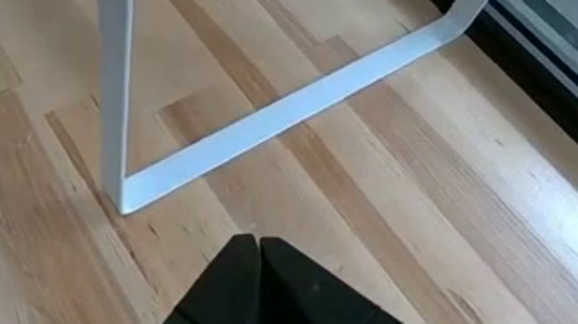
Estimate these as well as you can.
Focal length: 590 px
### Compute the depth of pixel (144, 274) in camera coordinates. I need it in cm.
23.3 centimetres

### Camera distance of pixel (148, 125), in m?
0.268 metres

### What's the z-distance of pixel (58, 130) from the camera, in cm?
25.4 centimetres

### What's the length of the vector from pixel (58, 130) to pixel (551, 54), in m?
0.261 metres

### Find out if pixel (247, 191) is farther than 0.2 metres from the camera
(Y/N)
Y

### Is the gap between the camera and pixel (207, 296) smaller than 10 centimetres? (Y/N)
Y

